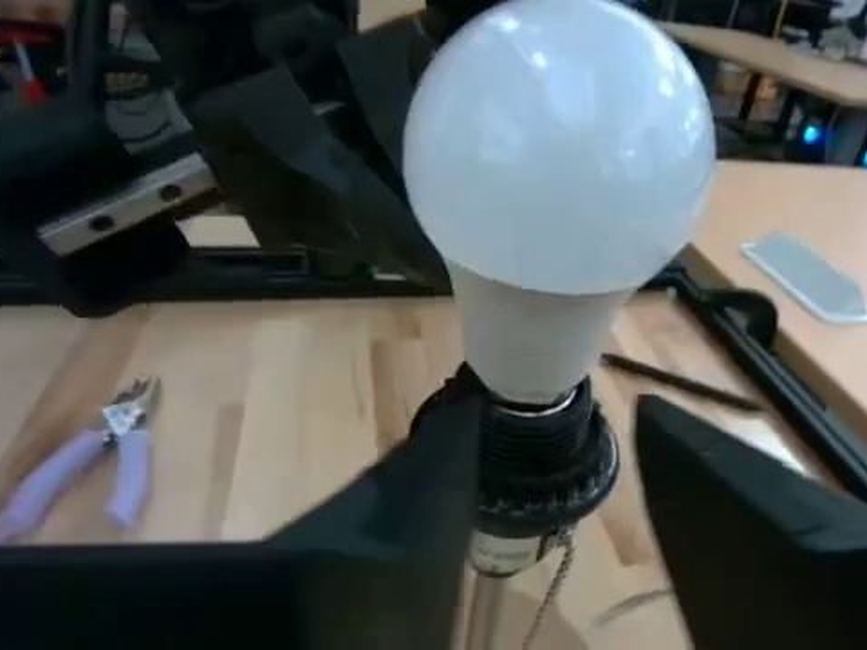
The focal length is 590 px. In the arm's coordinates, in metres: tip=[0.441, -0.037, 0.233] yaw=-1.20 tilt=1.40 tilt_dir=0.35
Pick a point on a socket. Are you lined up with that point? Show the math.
Socket: pixel (540, 459)
Spot straight below the gripper: (574, 420)
Error right in the image ≈ -0.002 m
Error up in the image ≈ 0.016 m, after correcting for the viewing angle (in raw pixels, the point is below the landing spot)
Image right, in the arm's axes = (cos(yaw), sin(yaw)) = (cos(-1.20), sin(-1.20)) = (0.362, -0.932)
Image up, in the arm's axes = (-sin(yaw), cos(yaw)) = (0.932, 0.362)
Move = error right × image right + error up × image up = -0.002 × (0.362, -0.932) + 0.016 × (0.932, 0.362) = (0.014, 0.008) m
Goal = tip + move = (0.441, -0.037) + (0.014, 0.008) = (0.455, -0.029) m
Distance to move = √(0.014² + 0.008²) = 0.016 m
Lined up (within 0.02 m)? 0.016 < 0.02, so yes
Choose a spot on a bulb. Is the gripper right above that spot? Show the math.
Bulb: pixel (559, 152)
Spot straight below the gripper: (574, 420)
Error right in the image ≈ -0.010 m
Error up in the image ≈ 0.005 m
Image right, in the arm's axes = (cos(yaw), sin(yaw)) = (cos(-1.20), sin(-1.20)) = (0.362, -0.932)
Image up, in the arm's axes = (-sin(yaw), cos(yaw)) = (0.932, 0.362)
Move = error right × image right + error up × image up = -0.010 × (0.362, -0.932) + 0.005 × (0.932, 0.362) = (0.001, 0.011) m
Goal = tip + move = (0.441, -0.037) + (0.001, 0.011) = (0.442, -0.026) m
Distance to move = √(0.001² + 0.011²) = 0.011 m
Lined up (within 0.02 m)? 0.011 < 0.02, so yes
